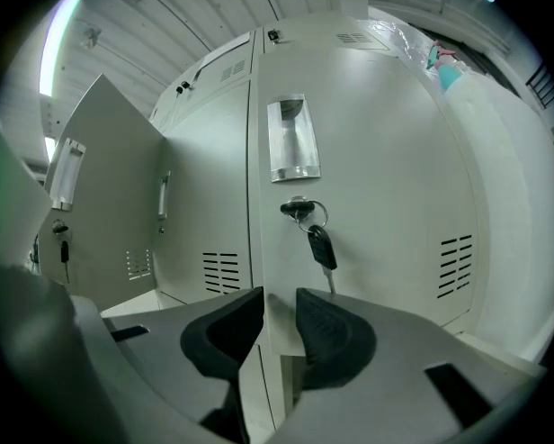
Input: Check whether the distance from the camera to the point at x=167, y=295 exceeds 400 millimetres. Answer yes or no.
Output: No
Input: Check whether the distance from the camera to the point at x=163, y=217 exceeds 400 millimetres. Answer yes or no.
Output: No
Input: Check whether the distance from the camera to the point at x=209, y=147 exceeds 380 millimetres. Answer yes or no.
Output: No
